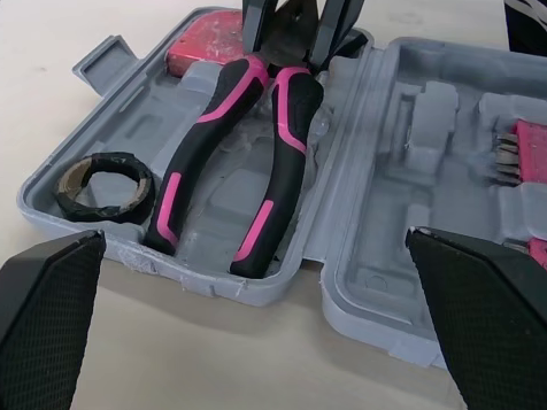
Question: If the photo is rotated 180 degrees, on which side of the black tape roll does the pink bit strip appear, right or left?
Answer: Left.

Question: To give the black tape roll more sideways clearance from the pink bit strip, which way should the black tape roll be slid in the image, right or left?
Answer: Left.

